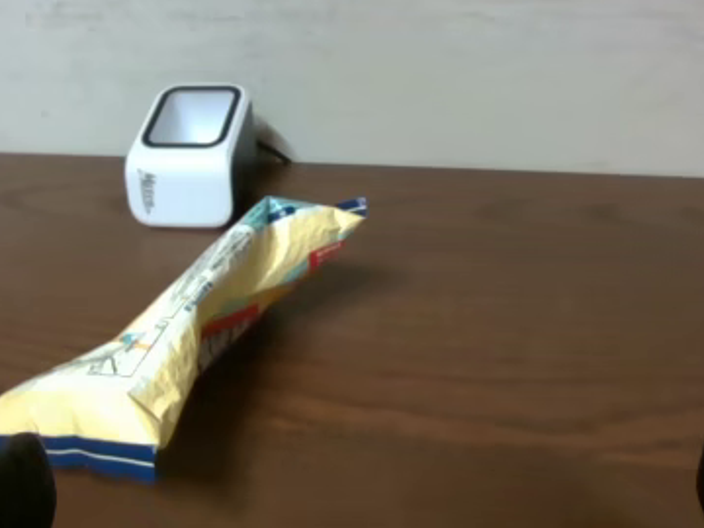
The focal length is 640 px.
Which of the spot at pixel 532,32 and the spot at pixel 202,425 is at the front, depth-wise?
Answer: That's the spot at pixel 202,425.
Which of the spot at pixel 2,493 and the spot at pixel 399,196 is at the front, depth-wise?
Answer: That's the spot at pixel 2,493.
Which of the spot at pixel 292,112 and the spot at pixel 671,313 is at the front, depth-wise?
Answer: That's the spot at pixel 671,313.
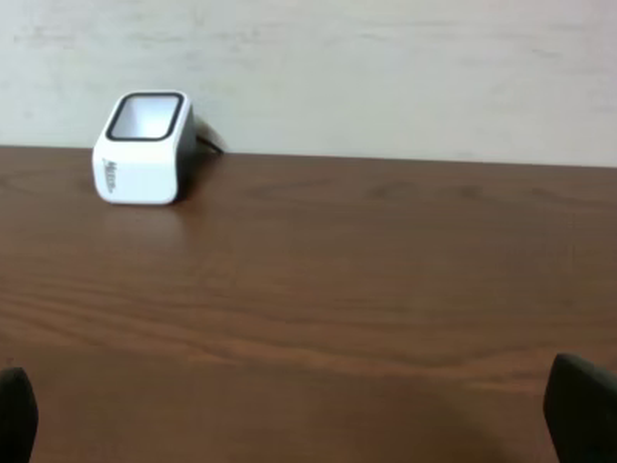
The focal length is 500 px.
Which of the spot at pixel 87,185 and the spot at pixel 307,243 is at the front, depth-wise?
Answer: That's the spot at pixel 307,243.
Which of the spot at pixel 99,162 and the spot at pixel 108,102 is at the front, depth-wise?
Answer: That's the spot at pixel 99,162.
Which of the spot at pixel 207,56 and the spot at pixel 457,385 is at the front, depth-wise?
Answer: That's the spot at pixel 457,385.
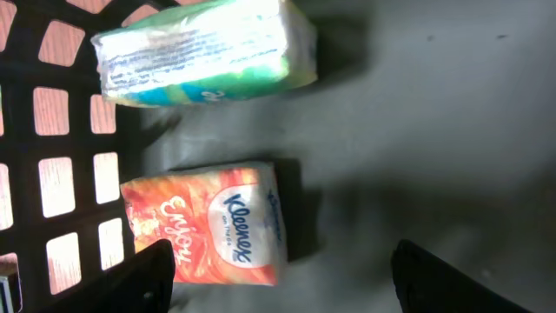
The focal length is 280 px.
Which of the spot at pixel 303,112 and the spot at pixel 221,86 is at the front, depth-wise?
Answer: That's the spot at pixel 221,86.
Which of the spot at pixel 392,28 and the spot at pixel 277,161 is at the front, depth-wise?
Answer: That's the spot at pixel 392,28.
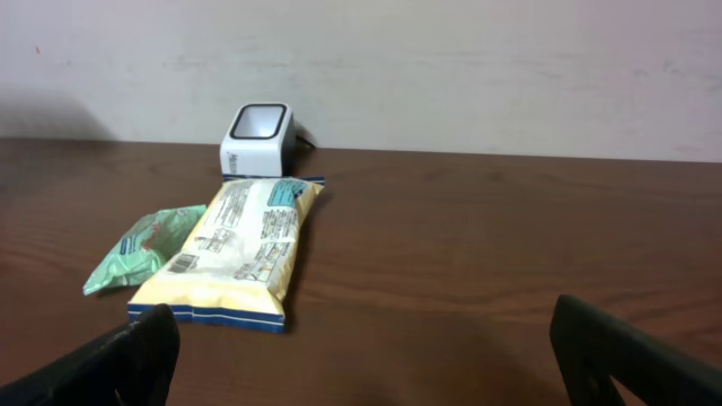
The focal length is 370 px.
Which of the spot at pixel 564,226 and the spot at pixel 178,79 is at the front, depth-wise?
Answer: That's the spot at pixel 564,226.
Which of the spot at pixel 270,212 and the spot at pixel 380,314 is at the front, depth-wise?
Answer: That's the spot at pixel 380,314.
